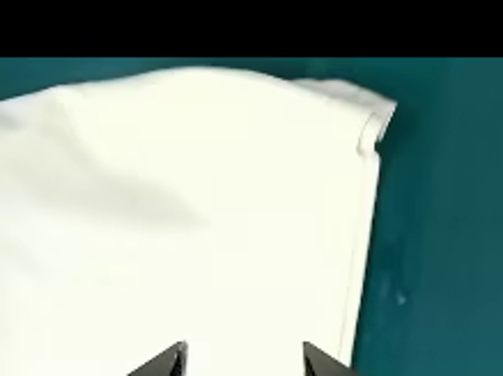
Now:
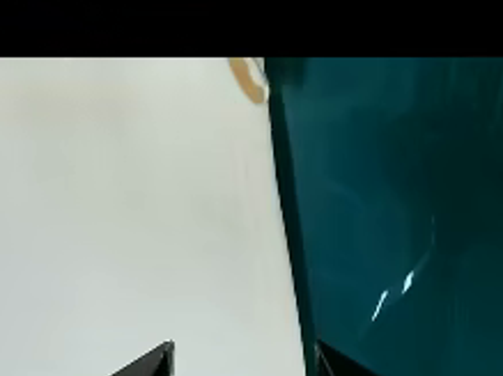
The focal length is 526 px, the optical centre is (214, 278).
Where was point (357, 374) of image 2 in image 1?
on the gripper
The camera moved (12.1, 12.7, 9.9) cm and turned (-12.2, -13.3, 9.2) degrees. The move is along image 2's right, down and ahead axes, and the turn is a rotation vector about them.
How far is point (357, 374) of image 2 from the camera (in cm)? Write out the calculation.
In image 1: it moves with the camera, so can't triangulate
Depth ~ 14.4 cm
